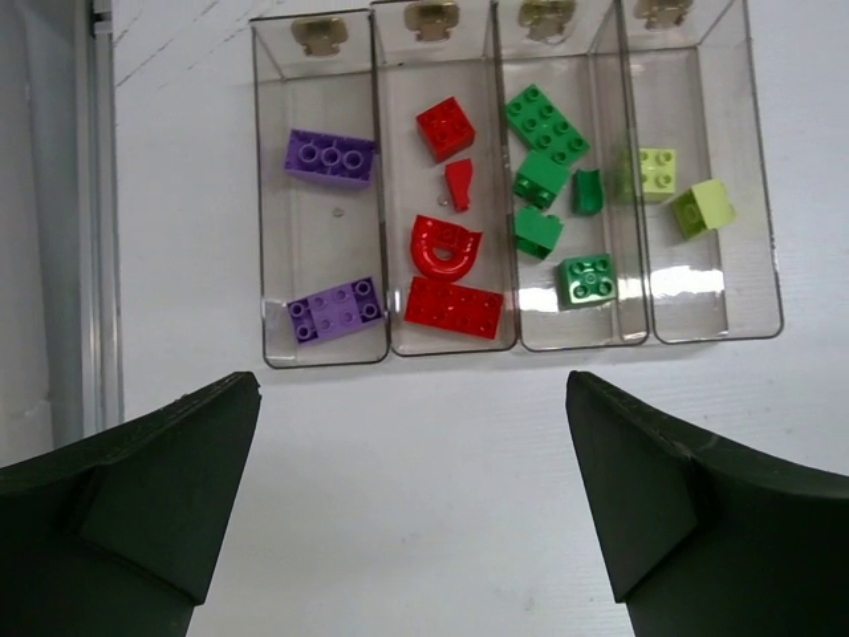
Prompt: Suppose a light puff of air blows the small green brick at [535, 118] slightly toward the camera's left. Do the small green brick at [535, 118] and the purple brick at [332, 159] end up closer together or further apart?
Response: closer together

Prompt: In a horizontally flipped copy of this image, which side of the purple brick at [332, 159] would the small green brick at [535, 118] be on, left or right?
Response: left

